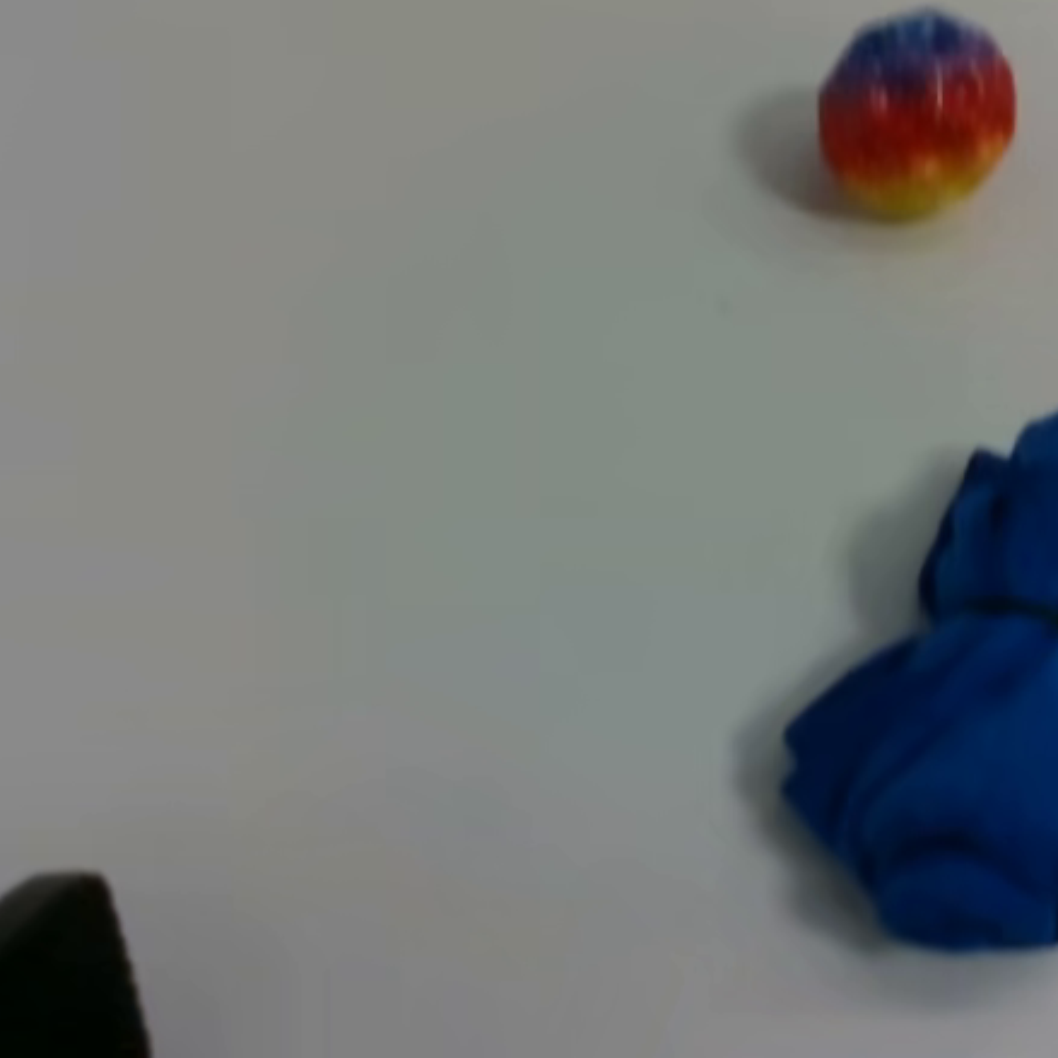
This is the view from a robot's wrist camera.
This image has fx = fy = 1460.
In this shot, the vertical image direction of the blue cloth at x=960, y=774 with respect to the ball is down.
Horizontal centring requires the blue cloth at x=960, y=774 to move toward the left.
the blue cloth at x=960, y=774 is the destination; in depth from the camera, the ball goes closer
